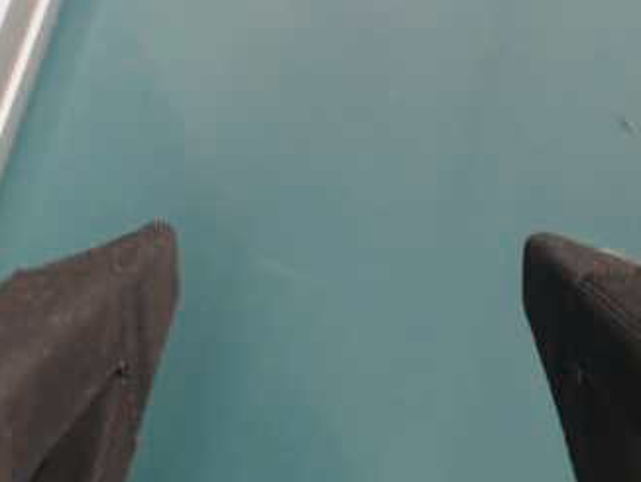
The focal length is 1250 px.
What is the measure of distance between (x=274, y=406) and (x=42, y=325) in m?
0.106

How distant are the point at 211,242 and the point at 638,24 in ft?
0.328

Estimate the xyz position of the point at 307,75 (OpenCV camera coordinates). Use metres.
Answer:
(-0.003, -0.033, 0.251)

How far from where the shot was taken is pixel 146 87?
24.9 cm

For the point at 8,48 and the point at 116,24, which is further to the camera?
the point at 116,24

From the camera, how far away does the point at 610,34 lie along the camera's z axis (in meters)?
0.257

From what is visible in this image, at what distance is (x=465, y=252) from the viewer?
9.39 inches

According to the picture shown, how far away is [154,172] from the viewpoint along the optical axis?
0.242 metres

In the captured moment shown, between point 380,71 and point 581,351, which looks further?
point 380,71

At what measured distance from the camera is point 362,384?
0.749ft

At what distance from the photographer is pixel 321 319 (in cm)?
23.2

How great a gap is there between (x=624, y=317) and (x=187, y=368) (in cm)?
12.0

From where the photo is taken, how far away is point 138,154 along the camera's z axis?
24.4 centimetres

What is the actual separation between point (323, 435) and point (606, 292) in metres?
0.103

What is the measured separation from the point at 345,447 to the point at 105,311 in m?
0.097

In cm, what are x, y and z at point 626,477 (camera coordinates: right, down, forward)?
(3.2, 2.5, 13.3)

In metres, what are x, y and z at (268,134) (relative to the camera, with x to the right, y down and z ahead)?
(-0.010, -0.021, 0.246)

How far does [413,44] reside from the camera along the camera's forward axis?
0.255 metres

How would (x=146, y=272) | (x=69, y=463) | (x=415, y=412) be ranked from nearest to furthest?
(x=69, y=463) < (x=146, y=272) < (x=415, y=412)

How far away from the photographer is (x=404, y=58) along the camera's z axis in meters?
0.254

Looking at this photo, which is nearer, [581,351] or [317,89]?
[581,351]

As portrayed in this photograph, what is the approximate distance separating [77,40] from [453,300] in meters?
0.092

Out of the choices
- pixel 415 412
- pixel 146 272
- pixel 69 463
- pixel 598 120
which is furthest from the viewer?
pixel 598 120
